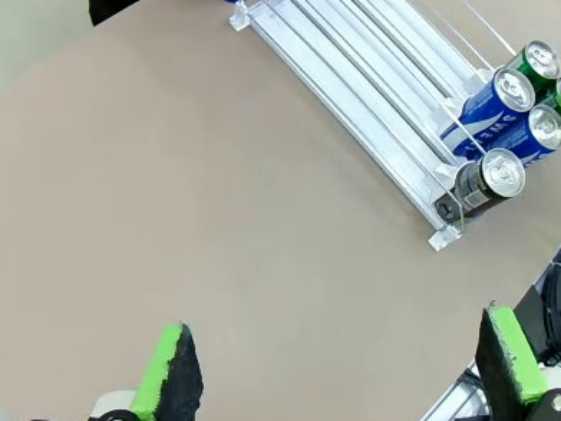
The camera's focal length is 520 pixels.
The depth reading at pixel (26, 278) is 0.497 metres.
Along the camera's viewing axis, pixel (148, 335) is 0.507 metres out.
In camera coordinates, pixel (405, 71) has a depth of 0.646 metres.
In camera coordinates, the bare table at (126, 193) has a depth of 0.541 metres.
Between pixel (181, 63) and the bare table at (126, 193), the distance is 0.170 metres.
